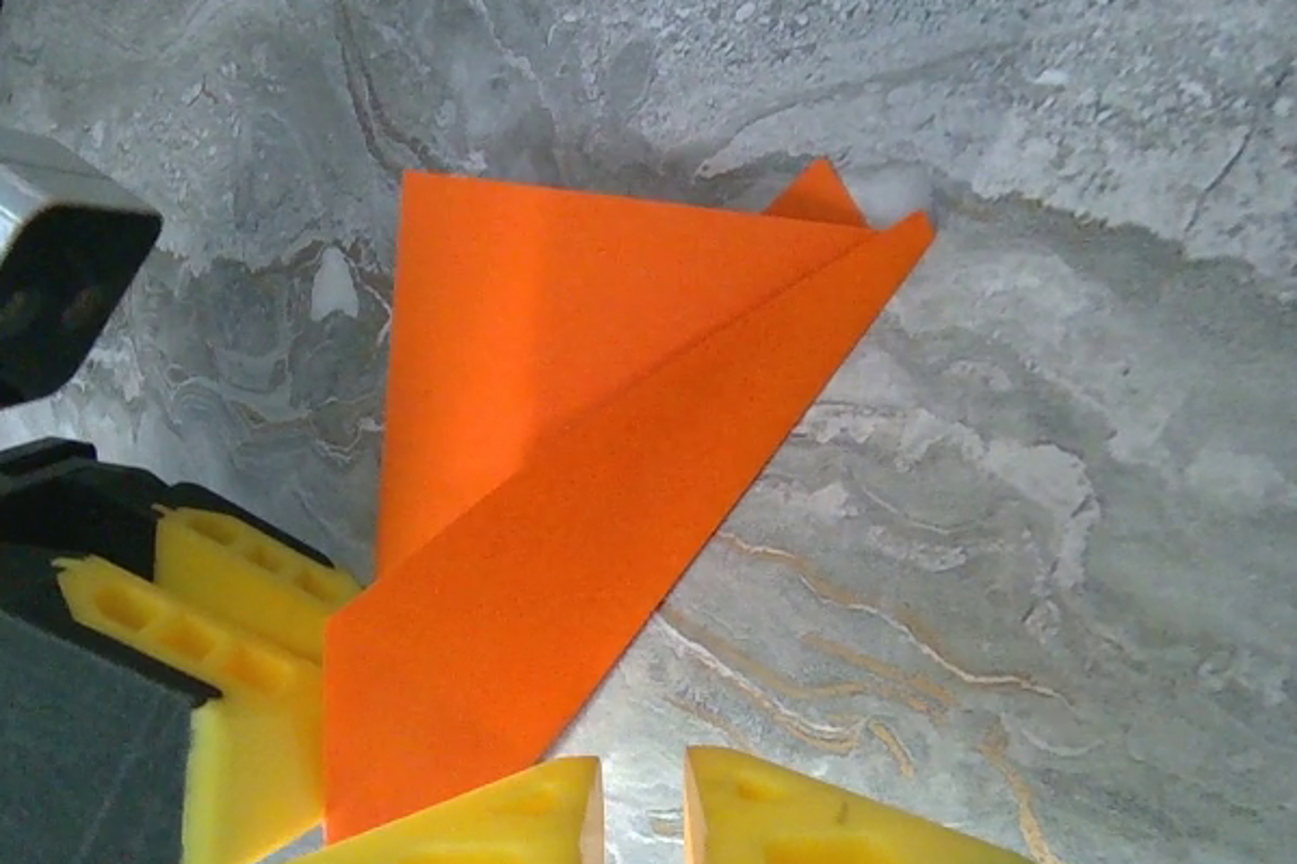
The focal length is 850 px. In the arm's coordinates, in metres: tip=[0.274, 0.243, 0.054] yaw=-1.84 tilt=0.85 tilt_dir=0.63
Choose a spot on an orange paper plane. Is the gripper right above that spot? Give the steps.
Orange paper plane: at (611, 358)
Spot straight below the gripper: (819, 724)
Offset right in the picture ≈ -0.033 m
Offset up in the picture ≈ 0.057 m
Picture right, in the arm's axes = (cos(yaw), sin(yaw)) = (cos(-1.84), sin(-1.84)) = (-0.266, -0.964)
Picture up, in the arm's axes = (-sin(yaw), cos(yaw)) = (0.964, -0.266)
Move = offset right × picture right + offset up × picture up = -0.033 × (-0.266, -0.964) + 0.057 × (0.964, -0.266) = (0.064, 0.017) m
New position = tip + move = (0.274, 0.243) + (0.064, 0.017) = (0.338, 0.260) m
Length of the move = √(0.064² + 0.017²) = 0.066 m
Lined up (within 0.02 m)? 0.066 ≥ 0.02, so no
